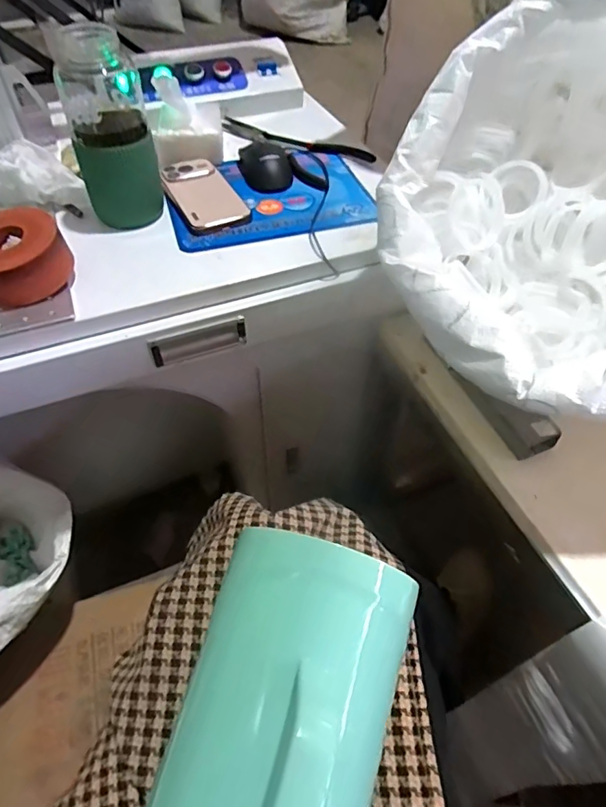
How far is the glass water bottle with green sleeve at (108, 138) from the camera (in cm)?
56.9
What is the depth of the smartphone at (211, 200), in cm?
64.4
